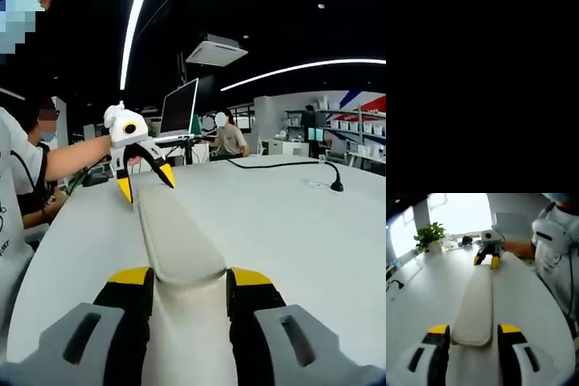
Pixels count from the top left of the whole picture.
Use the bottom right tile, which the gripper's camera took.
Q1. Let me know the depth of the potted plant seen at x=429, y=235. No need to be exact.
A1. 61 cm.

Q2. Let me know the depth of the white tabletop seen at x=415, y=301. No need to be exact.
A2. 20 cm.

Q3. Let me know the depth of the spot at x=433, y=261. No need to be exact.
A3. 49 cm.

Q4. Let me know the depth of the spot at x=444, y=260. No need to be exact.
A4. 46 cm.

